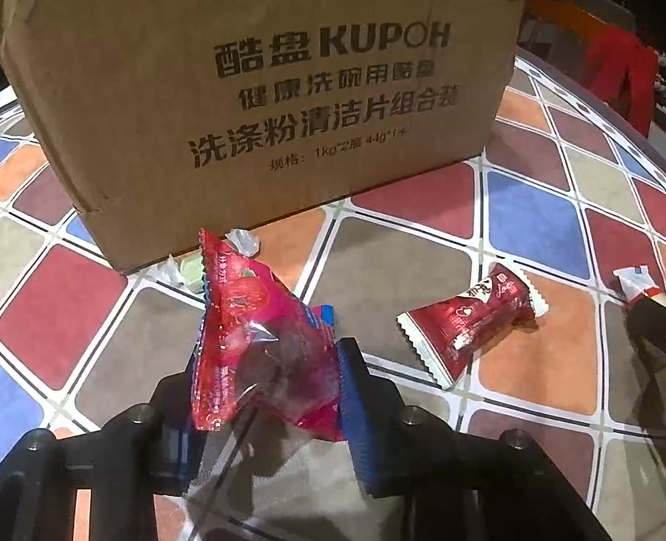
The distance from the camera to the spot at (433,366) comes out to 13.3 cm.
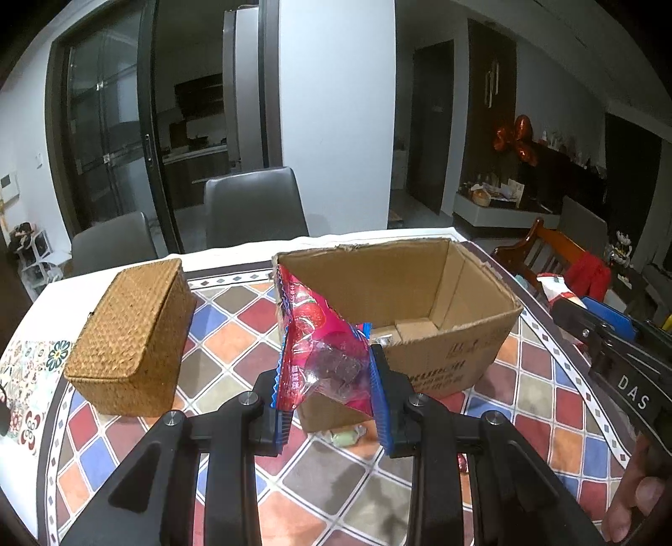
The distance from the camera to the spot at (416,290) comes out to 35.5 cm.
